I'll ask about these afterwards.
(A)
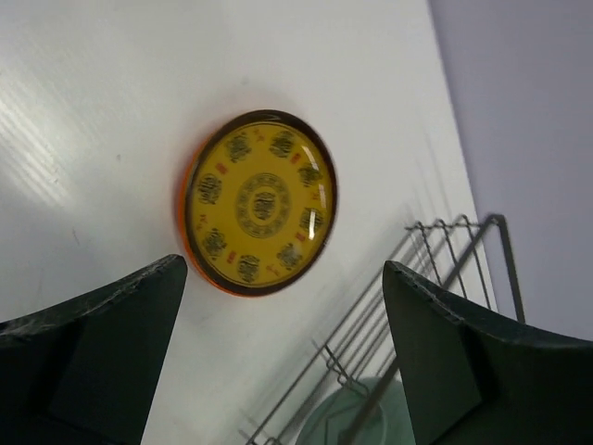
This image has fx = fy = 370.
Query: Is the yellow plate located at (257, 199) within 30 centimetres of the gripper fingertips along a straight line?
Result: yes
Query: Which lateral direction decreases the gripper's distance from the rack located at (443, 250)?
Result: right
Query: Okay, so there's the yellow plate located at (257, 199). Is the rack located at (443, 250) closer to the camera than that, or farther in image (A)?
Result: farther
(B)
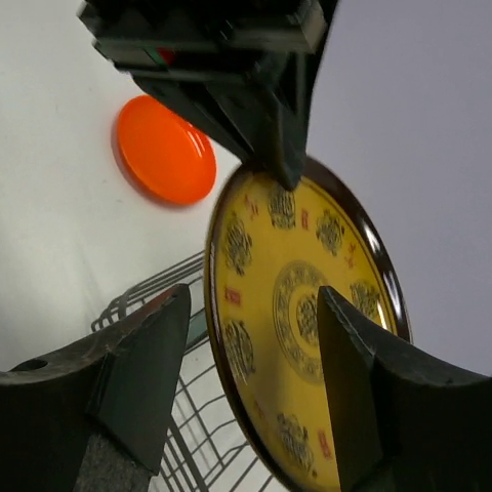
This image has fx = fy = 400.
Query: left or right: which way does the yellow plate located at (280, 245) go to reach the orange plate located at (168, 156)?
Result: left
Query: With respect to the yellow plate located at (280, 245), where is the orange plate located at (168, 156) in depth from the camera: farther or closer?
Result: farther
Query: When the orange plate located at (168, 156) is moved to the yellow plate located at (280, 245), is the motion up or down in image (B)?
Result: down
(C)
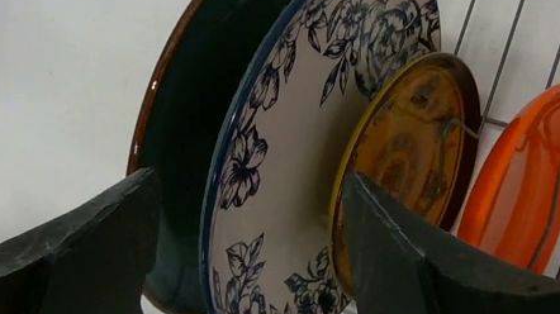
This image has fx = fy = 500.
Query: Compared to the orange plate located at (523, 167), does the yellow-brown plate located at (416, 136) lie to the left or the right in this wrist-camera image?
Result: left
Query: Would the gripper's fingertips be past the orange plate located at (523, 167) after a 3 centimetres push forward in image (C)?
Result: no
